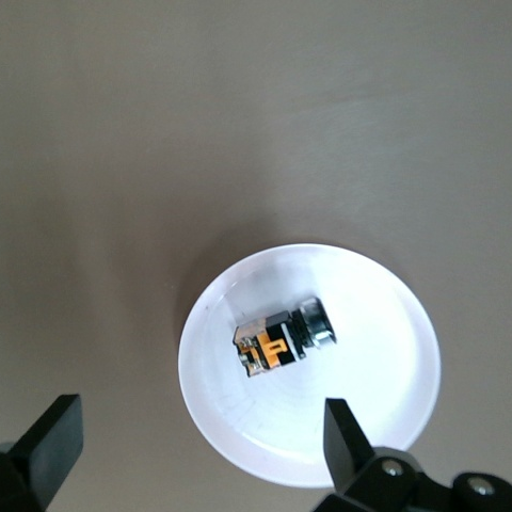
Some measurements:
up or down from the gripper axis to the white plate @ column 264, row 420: Down.
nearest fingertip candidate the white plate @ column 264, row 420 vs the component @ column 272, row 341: The component.
